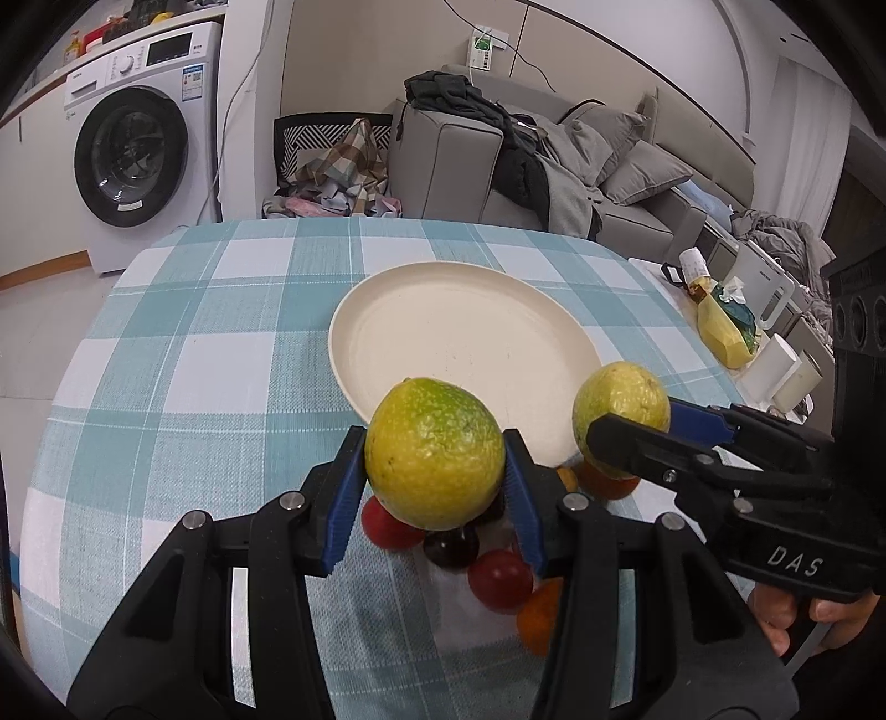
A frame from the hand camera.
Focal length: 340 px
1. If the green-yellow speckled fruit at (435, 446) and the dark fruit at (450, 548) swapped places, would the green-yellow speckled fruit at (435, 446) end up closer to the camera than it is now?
no
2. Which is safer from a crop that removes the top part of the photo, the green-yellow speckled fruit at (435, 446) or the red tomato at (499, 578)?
the red tomato
